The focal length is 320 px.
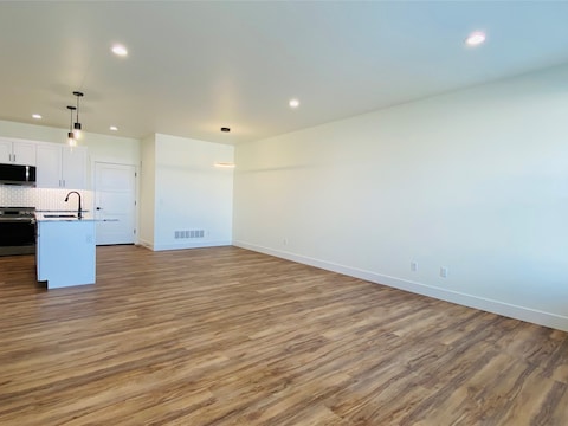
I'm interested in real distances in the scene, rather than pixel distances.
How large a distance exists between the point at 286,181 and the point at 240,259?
2.00 m

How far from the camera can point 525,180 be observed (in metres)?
3.73

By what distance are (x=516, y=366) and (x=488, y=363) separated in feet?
0.74

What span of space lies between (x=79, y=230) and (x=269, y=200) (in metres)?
4.03

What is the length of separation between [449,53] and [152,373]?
157 inches

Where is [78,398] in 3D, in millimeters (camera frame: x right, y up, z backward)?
(-1322, -1190, -2005)

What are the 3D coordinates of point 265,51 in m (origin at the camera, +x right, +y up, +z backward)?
(-0.19, 1.68, -3.29)

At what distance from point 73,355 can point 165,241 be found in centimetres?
531

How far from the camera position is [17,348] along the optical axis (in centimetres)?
261

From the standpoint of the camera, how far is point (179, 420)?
6.05 feet

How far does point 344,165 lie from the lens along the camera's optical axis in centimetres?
579

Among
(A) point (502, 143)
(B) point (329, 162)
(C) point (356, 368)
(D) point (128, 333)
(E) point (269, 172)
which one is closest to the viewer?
(C) point (356, 368)

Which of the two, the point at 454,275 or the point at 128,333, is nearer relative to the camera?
the point at 128,333

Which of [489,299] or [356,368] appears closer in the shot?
[356,368]

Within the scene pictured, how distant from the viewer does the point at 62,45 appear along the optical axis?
10.6ft

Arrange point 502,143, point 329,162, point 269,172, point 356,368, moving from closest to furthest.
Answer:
point 356,368 < point 502,143 < point 329,162 < point 269,172

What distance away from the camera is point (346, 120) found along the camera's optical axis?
5.76 metres

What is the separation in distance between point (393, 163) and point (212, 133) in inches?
163

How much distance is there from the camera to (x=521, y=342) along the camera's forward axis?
315cm

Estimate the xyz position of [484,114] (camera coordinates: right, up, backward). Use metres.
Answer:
(2.52, 1.25, -4.05)

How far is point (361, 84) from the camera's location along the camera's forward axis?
416cm

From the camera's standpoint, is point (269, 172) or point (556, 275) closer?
point (556, 275)

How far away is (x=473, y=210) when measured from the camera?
416 centimetres
